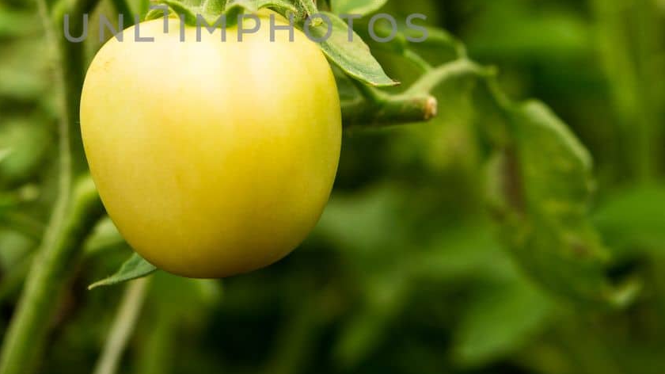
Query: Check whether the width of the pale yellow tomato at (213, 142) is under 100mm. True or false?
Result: True
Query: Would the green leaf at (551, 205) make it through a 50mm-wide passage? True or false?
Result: True
